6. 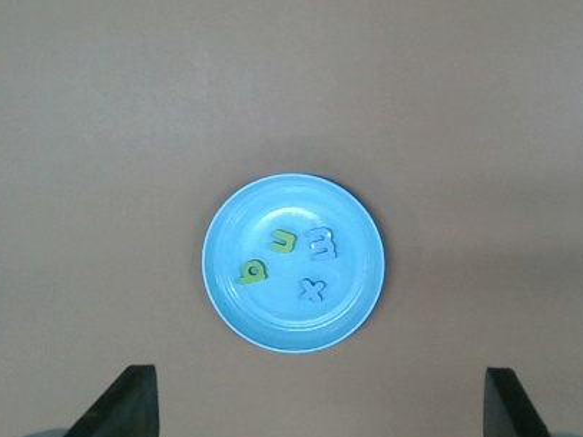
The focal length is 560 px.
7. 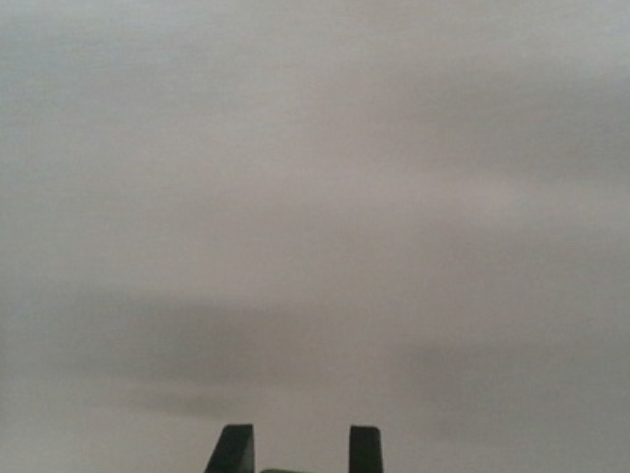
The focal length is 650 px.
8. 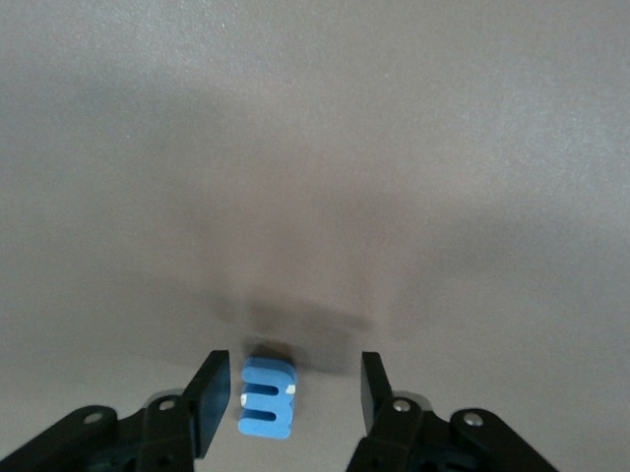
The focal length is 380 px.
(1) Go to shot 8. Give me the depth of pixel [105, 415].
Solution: 10.7 centimeters
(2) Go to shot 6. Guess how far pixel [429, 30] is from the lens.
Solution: 58.2 centimeters
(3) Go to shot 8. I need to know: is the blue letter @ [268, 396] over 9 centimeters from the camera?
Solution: Yes
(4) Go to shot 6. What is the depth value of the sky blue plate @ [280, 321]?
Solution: 64.2 centimeters
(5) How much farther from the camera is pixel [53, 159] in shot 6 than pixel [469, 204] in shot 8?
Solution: 51.1 centimeters
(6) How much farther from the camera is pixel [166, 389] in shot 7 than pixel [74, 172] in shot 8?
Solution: 8.6 centimeters
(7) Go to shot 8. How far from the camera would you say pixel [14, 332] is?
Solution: 17.5 centimeters
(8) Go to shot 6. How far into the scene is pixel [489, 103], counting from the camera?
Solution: 58.4 centimeters
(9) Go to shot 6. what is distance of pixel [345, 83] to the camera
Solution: 60.2 centimeters
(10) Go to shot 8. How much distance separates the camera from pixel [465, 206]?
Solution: 14.8 centimeters
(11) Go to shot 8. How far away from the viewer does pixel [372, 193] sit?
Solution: 14.9 centimeters
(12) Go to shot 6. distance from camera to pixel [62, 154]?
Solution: 65.7 centimeters
